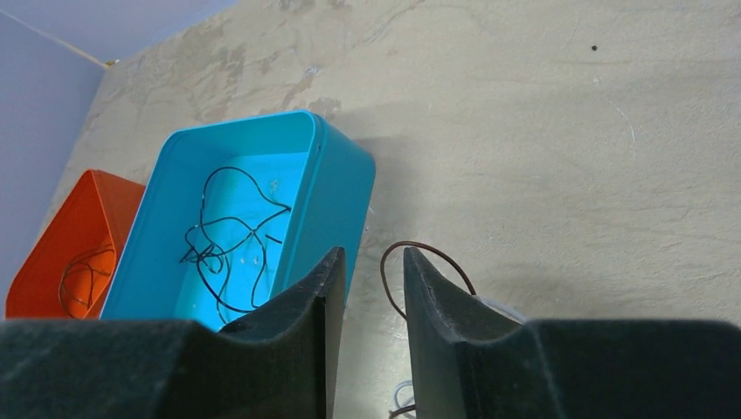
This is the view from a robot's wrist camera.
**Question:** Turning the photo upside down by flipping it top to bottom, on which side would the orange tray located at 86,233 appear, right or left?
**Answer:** Left.

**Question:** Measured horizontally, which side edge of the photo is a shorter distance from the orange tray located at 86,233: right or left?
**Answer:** Left.

